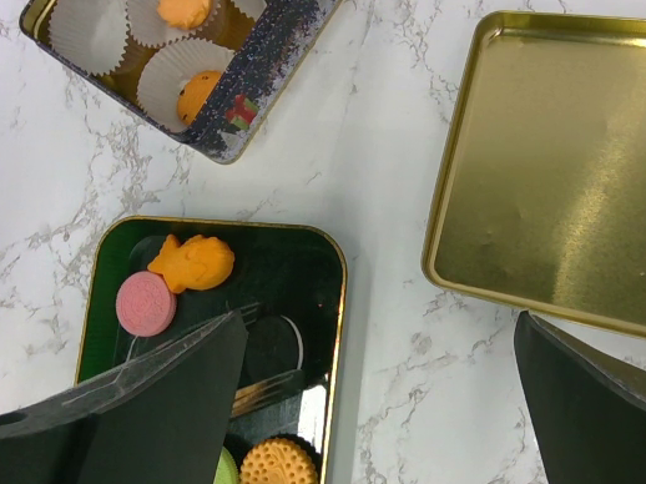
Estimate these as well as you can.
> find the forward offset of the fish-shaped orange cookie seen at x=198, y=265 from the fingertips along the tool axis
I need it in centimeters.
12.0 centimeters
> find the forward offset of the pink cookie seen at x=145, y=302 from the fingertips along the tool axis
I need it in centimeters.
11.3 centimeters
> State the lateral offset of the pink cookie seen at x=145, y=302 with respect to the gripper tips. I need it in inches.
left by 6.3 inches
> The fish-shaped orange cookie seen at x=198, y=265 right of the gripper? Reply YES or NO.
NO
